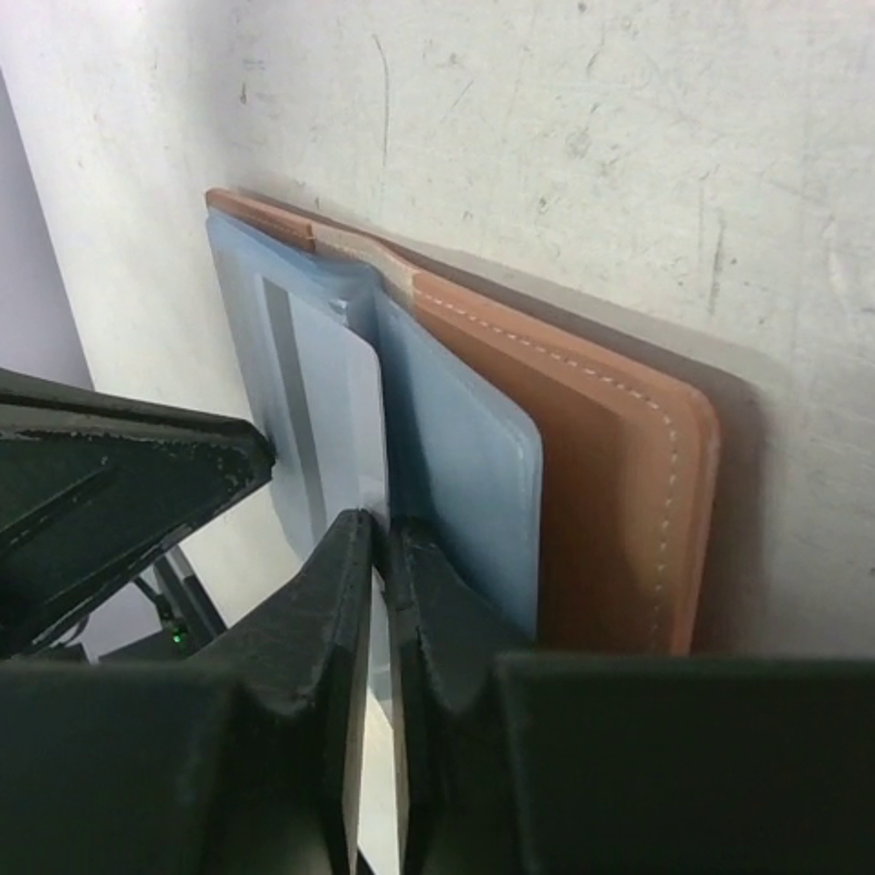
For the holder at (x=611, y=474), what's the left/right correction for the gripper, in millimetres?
Maybe 30 mm right.
